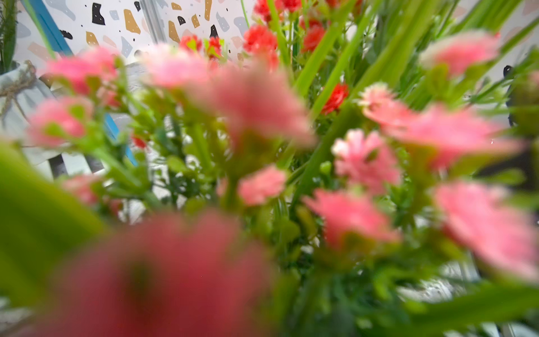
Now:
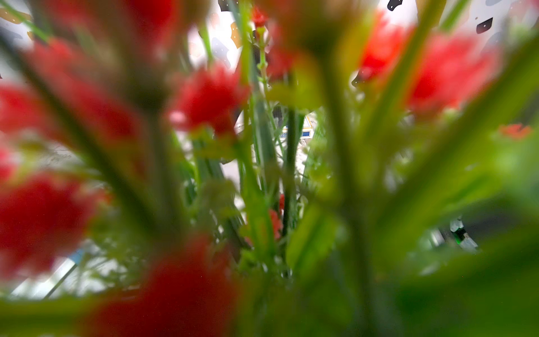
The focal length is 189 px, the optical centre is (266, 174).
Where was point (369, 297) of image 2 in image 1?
moved
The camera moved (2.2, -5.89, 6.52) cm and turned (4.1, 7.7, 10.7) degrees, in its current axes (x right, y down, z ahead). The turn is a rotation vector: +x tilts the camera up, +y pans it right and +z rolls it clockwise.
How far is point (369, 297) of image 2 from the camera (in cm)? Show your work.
Same point in image 1: it moved, so can't triangulate
Depth ≈ 8.4 cm
